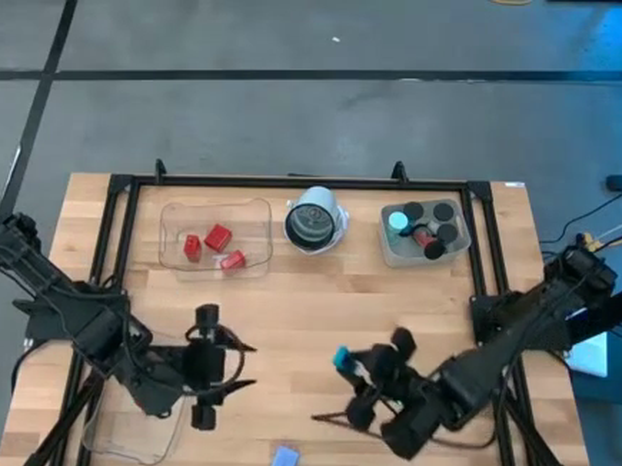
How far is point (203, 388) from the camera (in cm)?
67.6
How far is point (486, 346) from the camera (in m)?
0.64
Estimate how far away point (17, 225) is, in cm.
67.0
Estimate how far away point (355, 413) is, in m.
0.72
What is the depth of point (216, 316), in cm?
68.3
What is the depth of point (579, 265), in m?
0.67
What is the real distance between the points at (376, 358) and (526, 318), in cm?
22.2
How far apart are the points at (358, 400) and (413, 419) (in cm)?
10.9
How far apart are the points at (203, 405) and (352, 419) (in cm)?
23.8
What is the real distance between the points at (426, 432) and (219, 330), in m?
0.33
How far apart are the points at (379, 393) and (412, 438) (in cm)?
13.1
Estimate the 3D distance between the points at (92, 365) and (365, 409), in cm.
41.3
